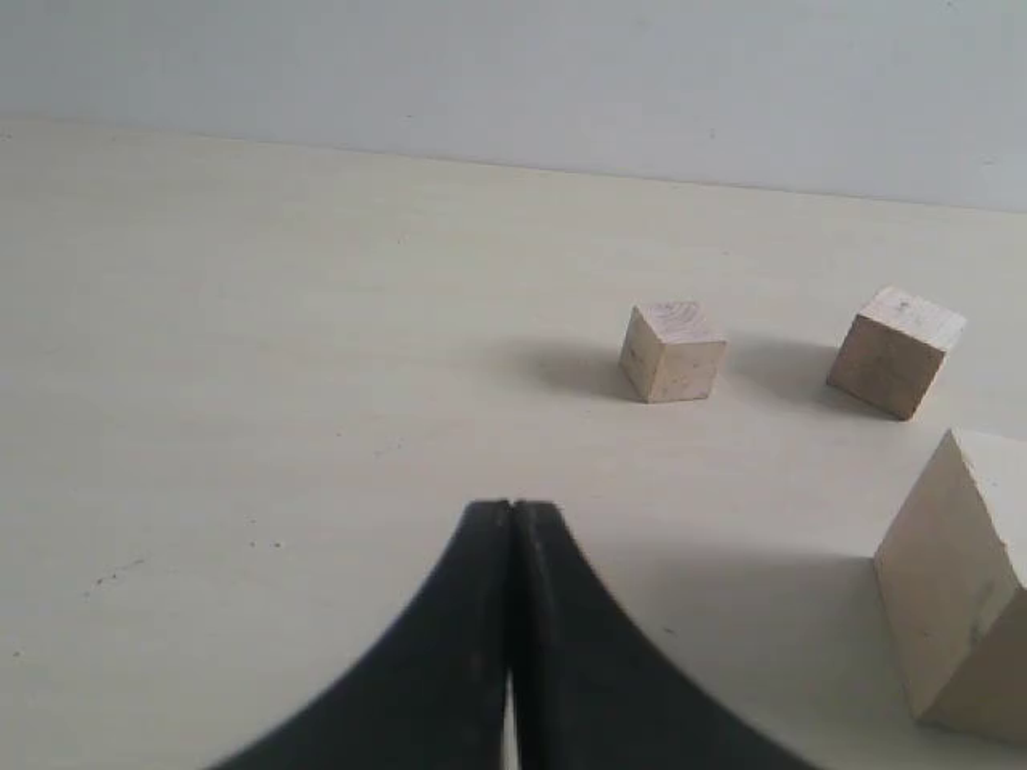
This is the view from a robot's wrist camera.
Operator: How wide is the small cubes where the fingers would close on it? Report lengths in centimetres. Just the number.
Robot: 5.7
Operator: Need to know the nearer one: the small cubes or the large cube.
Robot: large cube
